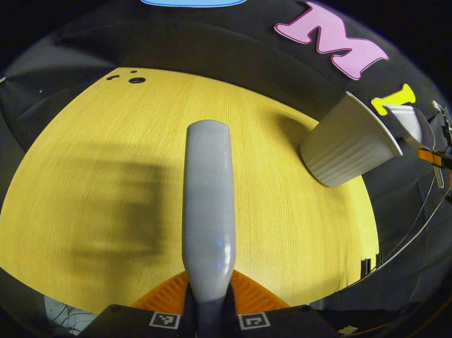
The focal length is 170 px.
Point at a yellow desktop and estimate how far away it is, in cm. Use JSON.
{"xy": [98, 174], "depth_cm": 23.3}
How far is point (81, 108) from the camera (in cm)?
27.6
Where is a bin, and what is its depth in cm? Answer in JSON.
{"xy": [348, 145], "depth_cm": 26.7}
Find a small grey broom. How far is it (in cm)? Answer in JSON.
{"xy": [209, 200], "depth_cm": 11.5}
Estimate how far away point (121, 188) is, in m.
0.236
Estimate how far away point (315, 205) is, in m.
0.344
